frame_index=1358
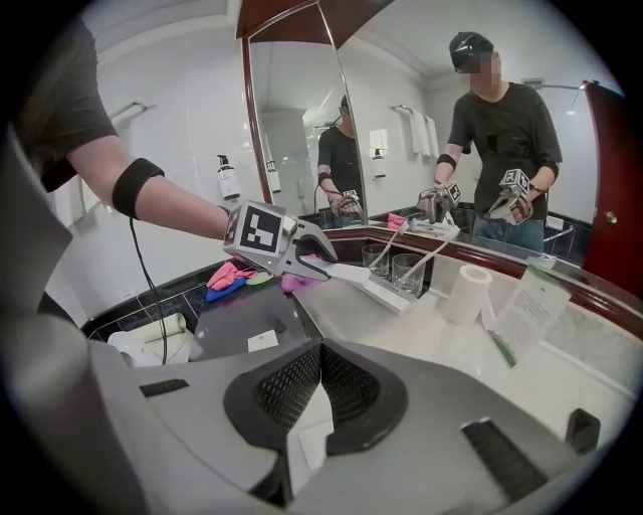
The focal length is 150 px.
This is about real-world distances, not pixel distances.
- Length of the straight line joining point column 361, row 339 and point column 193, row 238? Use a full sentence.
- The vector from point column 361, row 339 to point column 193, row 238 has a length of 65.7 centimeters.
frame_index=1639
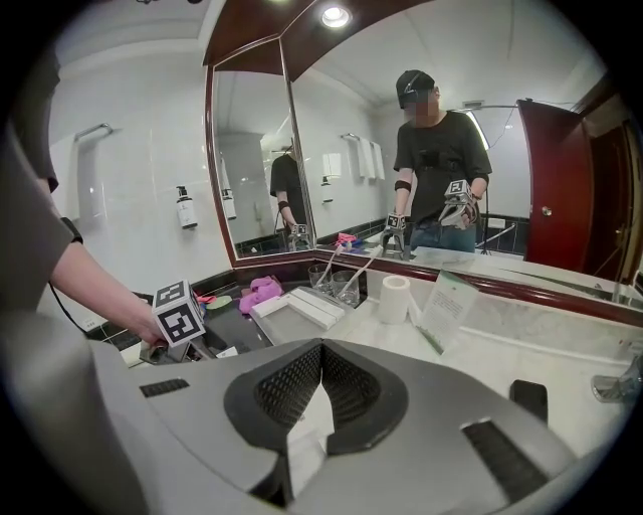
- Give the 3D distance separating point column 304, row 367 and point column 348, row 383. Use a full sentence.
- A string stretched from point column 304, row 367 to point column 348, row 383 would measure 2.9 centimeters.
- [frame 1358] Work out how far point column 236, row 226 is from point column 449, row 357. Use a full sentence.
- A straight line from point column 236, row 226 to point column 449, row 357 would be 37.4 centimeters long.
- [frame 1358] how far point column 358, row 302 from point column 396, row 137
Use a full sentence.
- Going straight from point column 358, row 302 to point column 396, row 137 covers 114.3 centimeters.
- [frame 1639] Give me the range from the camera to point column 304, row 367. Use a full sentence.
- In camera coordinates, point column 304, row 367 has a depth of 8.6 centimeters.
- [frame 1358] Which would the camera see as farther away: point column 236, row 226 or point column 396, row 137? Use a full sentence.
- Ranking point column 236, row 226 and point column 396, row 137 by depth, the farther comes out as point column 396, row 137.
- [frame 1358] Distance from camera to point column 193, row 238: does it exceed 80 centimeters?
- No
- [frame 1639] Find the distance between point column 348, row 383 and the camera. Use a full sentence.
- The camera is separated from point column 348, row 383 by 7.8 centimeters.
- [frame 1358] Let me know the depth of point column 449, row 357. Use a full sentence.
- From the look of it, point column 449, row 357 is 18.2 centimeters from the camera.
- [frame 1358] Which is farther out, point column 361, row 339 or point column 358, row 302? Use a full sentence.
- Between point column 361, row 339 and point column 358, row 302, the one lying at greater depth is point column 358, row 302.
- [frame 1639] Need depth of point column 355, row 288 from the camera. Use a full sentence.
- The depth of point column 355, row 288 is 42.1 centimeters.
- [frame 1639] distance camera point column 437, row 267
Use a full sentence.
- The camera is separated from point column 437, row 267 by 28.6 centimeters.
